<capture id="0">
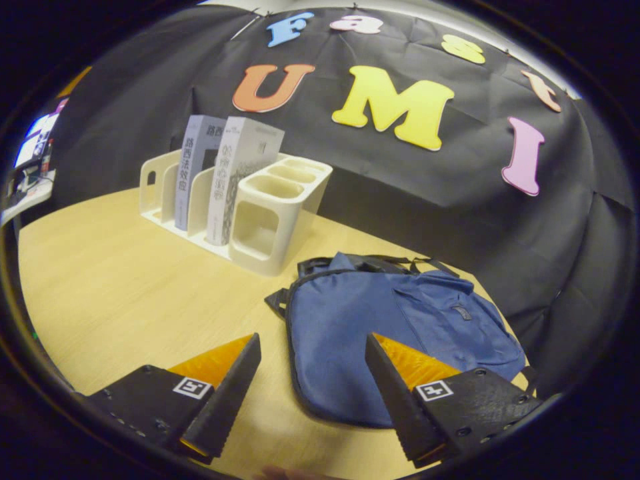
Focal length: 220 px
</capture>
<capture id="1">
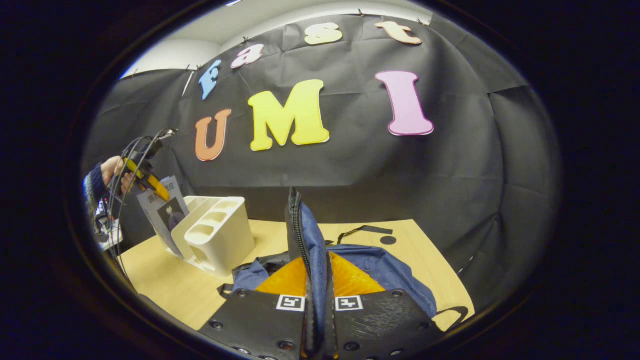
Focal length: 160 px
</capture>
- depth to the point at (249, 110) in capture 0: 0.68 m
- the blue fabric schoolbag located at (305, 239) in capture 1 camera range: 0.13 m
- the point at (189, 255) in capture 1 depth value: 0.36 m
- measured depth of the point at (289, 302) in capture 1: 0.06 m
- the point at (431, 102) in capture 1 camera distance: 0.37 m
